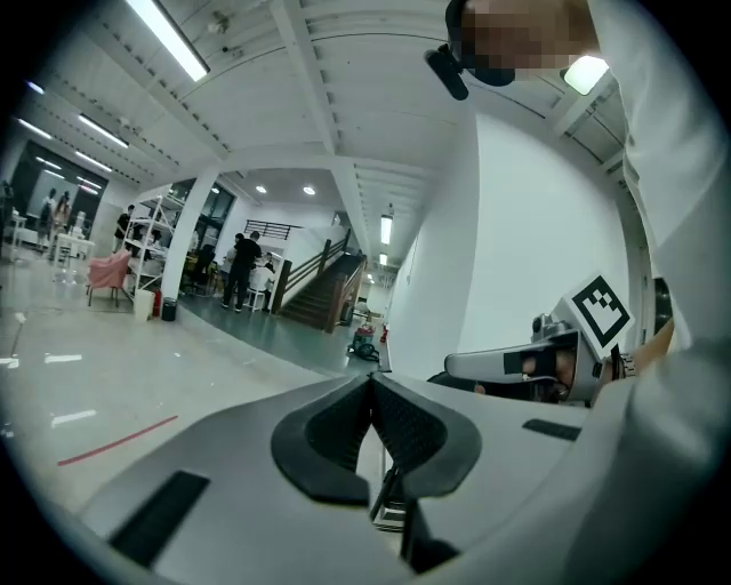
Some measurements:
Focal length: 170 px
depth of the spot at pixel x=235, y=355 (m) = 1.75
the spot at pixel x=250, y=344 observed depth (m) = 1.78
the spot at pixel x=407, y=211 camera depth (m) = 2.98
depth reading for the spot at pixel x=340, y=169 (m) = 1.96
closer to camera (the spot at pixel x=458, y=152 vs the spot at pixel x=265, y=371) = spot at pixel x=458, y=152
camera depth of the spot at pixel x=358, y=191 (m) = 2.66
